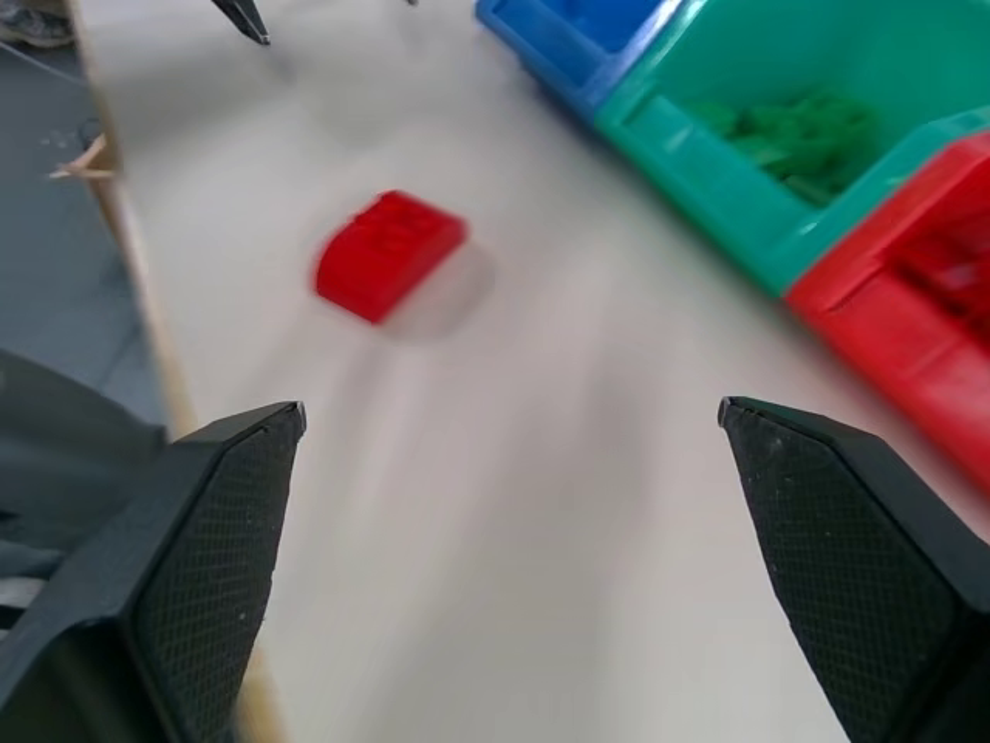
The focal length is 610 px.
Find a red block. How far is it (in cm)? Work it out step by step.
Pixel: (396, 240)
Edge pixels: (334, 301), (432, 207)
Apparent size = sqrt((432 - 334)^2 + (301 - 207)^2) = 136 px
True size: about 5.3 cm
Distance = focal length * true size / apparent size = 610 * 5.3 / 136 = 23.8 cm
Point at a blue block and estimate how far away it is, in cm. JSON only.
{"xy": [579, 45], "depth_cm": 27.2}
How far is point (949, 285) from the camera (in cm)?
19.7
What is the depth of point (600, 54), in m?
0.265
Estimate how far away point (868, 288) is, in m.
0.210
